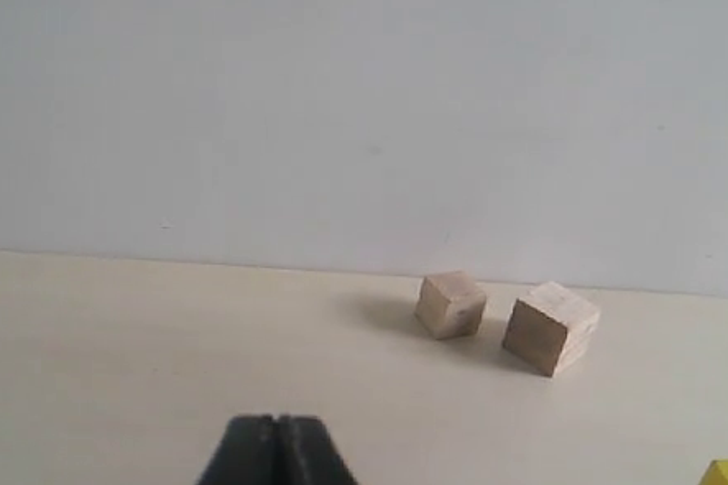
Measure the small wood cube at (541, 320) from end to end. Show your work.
True size ≈ 7.2 cm
Opposite edges: (516, 304), (586, 351)
Size in pixels = √((586 − 516)² + (351 − 304)²) = 84 px
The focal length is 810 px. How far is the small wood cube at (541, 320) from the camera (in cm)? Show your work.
Distance from the camera = focal length × true size / size in pixels = 810 × 7.2 / 84 = 69.4 cm
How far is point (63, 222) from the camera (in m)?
0.705
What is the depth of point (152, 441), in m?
0.541
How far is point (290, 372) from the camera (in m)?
0.617
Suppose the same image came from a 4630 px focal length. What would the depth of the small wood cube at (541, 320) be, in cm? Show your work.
Distance from the camera = focal length × true size / size in pixels = 4630 × 7.2 / 84 = 396.9 cm
